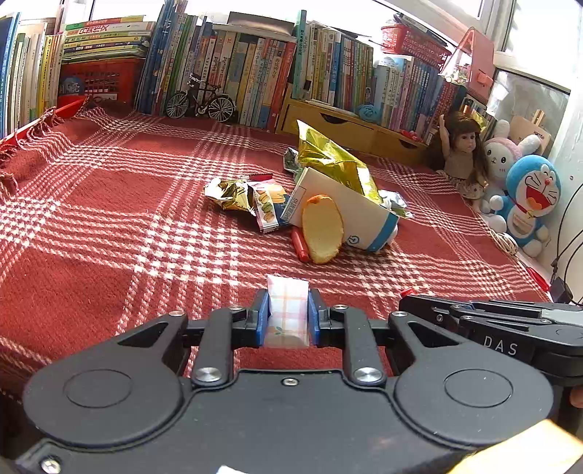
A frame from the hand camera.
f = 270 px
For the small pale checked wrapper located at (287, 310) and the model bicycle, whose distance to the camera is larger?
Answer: the model bicycle
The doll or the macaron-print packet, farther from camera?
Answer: the doll
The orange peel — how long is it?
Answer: 65 mm
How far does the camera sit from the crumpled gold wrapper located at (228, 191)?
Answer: 289 mm
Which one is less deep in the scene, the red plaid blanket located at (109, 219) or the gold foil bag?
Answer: the red plaid blanket
